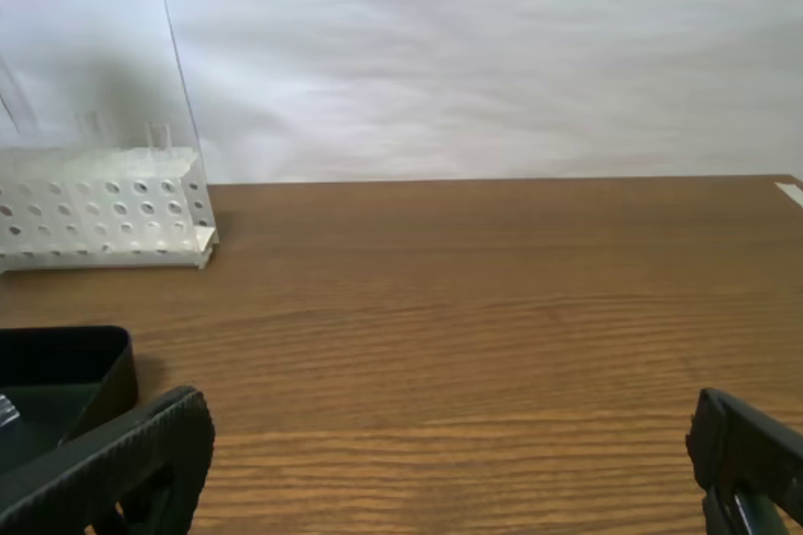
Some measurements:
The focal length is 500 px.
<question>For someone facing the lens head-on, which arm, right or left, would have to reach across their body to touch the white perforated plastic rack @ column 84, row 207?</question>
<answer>left</answer>
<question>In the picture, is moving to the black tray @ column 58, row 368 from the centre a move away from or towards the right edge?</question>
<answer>away from</answer>
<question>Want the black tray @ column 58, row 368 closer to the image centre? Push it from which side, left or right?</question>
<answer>left</answer>
